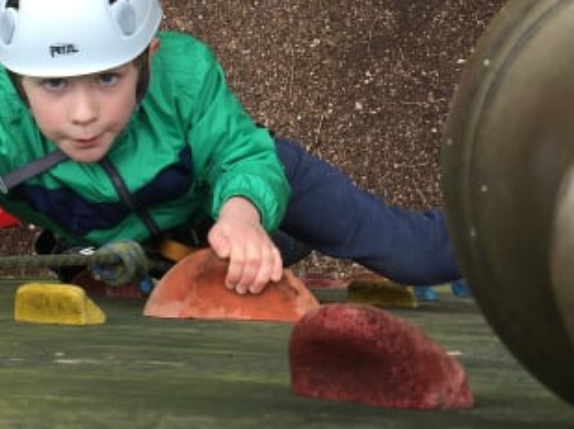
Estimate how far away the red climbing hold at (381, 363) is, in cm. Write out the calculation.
Opposite edges: (287, 350), (466, 372)
Real span ≈ 14.0 cm
Apparent span = √((466 − 287)² + (372 − 350)²) = 180 px
Focal length ≈ 1640 px
Depth = focal length × real span / apparent span = 1640 × 14.0 / 180 = 127.6 cm
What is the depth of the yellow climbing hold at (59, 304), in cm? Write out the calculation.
Opposite edges: (13, 308), (105, 313)
Real span ≈ 13.5 cm
Apparent span = √((105 − 13)² + (313 − 308)²) = 92 px
Depth = focal length × real span / apparent span = 1640 × 13.5 / 92 = 240.7 cm
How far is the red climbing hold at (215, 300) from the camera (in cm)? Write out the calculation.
Opposite edges: (147, 299), (319, 305)
Real span ≈ 26.4 cm
Apparent span = √((319 − 147)² + (305 − 299)²) = 172 px
Depth = focal length × real span / apparent span = 1640 × 26.4 / 172 = 251.7 cm
